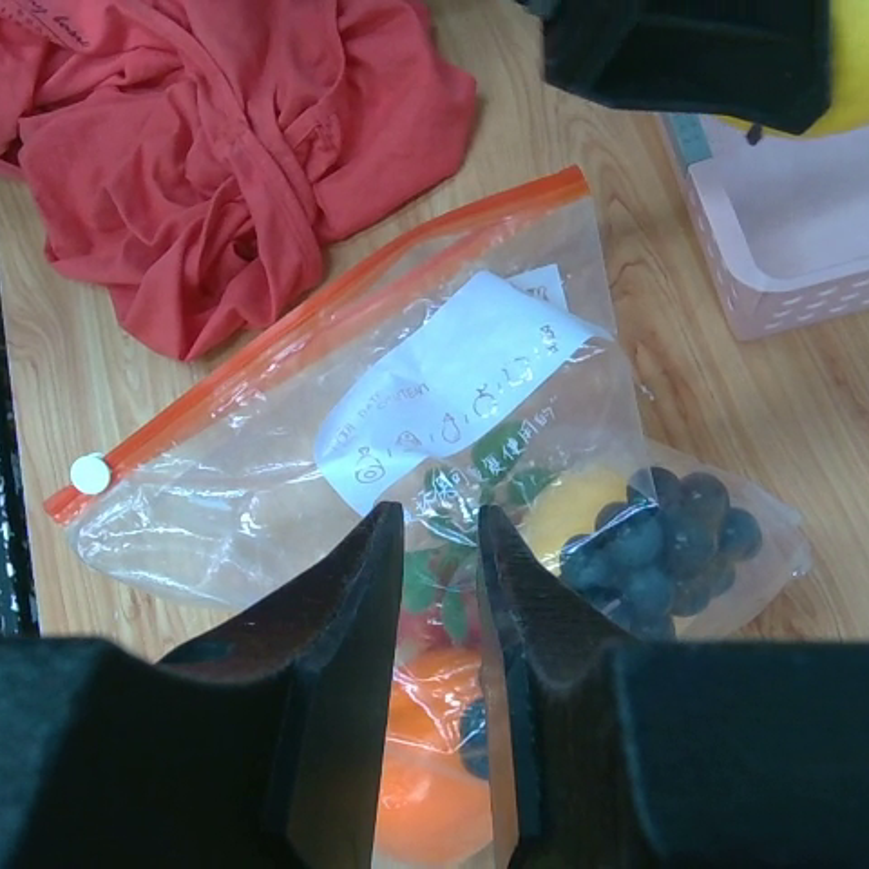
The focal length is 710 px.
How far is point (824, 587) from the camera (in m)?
0.320
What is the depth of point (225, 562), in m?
0.260
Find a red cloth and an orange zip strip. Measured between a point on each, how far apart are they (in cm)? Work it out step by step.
Red cloth: at (194, 143), depth ≈ 38.8 cm
Orange zip strip: at (513, 209), depth ≈ 27.4 cm
Gap across the image ≈ 18.5 cm
Depth gap = 38.8 - 27.4 = 11.4 cm
Distance = sqrt(gap across the image^2 + depth gap^2) = sqrt(18.5^2 + 11.4^2) = 21.7 cm
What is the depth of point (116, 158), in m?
0.408
